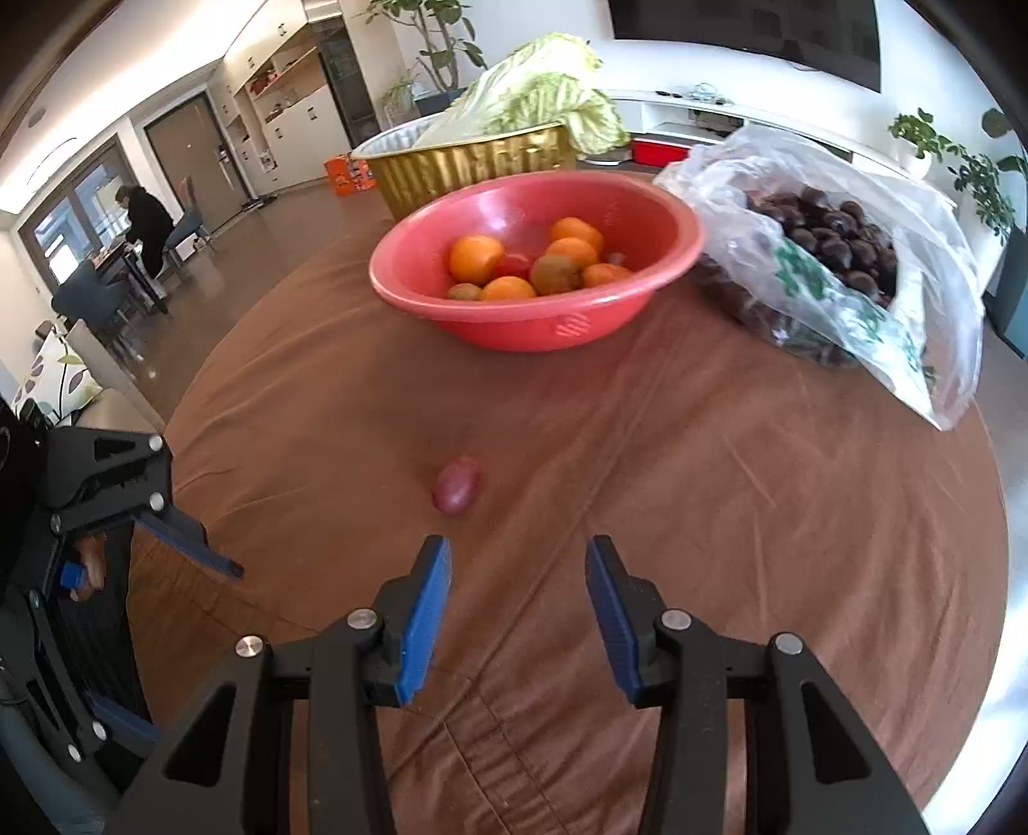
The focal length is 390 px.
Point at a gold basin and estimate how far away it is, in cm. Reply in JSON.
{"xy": [476, 164], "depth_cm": 26.3}
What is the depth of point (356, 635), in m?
0.070
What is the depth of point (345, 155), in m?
2.044
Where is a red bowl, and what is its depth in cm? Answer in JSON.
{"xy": [547, 334], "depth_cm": 18.3}
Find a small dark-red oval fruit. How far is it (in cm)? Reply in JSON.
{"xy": [458, 485], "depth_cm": 16.0}
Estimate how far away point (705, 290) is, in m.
0.225
